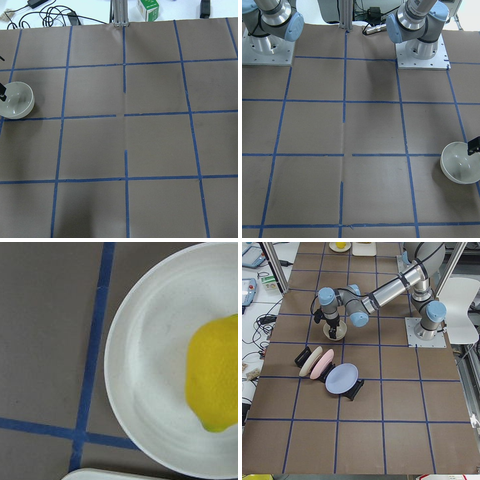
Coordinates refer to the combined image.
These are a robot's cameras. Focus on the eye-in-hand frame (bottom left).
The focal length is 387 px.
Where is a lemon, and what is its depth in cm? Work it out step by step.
Location: (226, 373)
Endpoints: (226, 317), (226, 428)
Span in the image = 428 - 317 = 111 px
Physical span ≈ 8.5 cm
Distance from the camera = focal length × physical span / span in the image = 387 × 8.5 / 111 = 29.6 cm
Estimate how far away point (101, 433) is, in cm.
35.7
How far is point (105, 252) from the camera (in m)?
0.329
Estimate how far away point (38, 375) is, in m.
0.348
